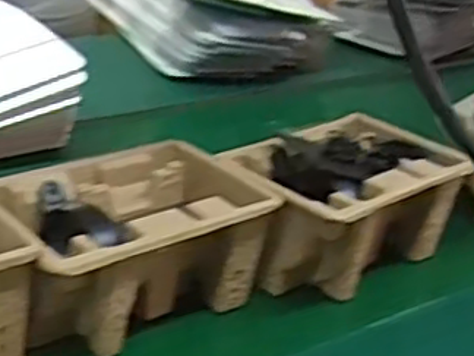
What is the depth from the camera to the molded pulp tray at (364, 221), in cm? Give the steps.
Edge pixels: (271, 230), (473, 169)
Physical size across the line of sight ≈ 20.4 cm
Size in pixels = √((473 − 271)² + (230 − 169)²) = 211 px
Focal length ≈ 840 px
Depth = focal length × physical size / size in pixels = 840 × 20.4 / 211 = 81.2 cm
